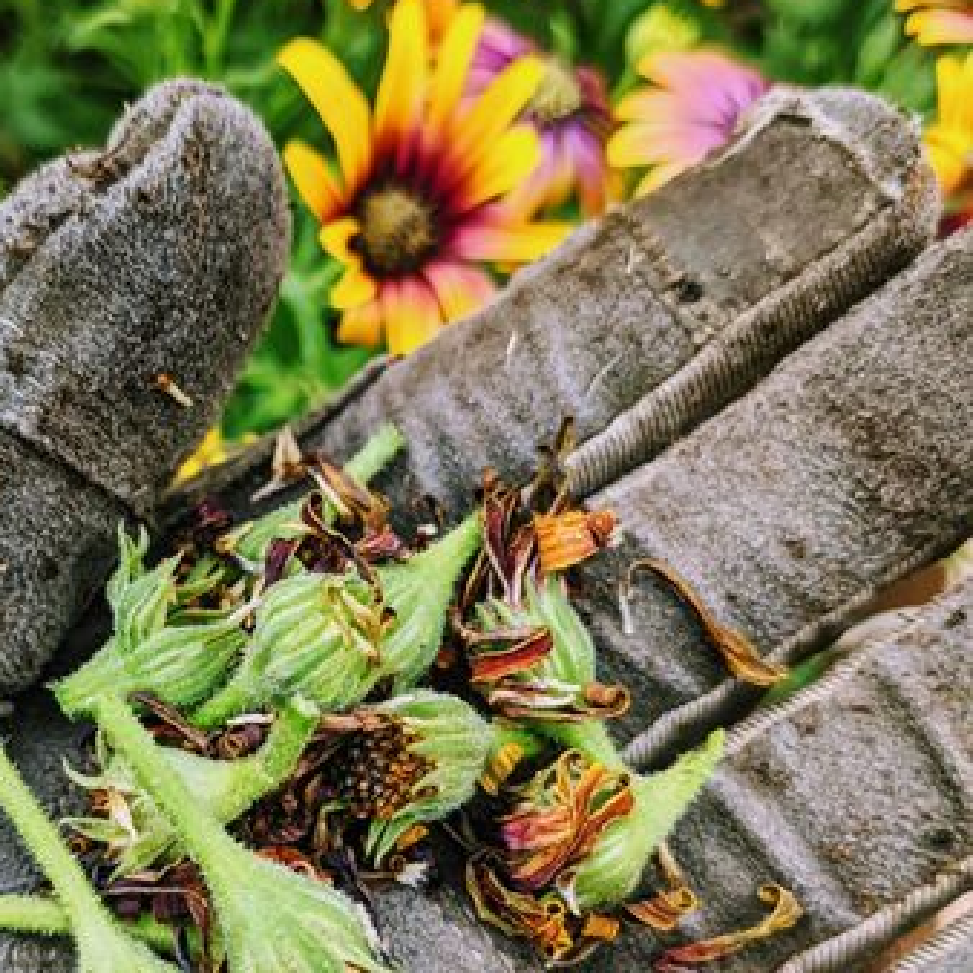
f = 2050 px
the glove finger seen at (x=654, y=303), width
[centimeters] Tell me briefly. 2.8 centimetres, roughly.
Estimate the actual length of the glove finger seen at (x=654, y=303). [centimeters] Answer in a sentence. It comes to about 9.9 centimetres.
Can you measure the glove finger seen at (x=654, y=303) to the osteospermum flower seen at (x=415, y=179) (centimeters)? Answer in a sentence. They're about 4.3 centimetres apart.
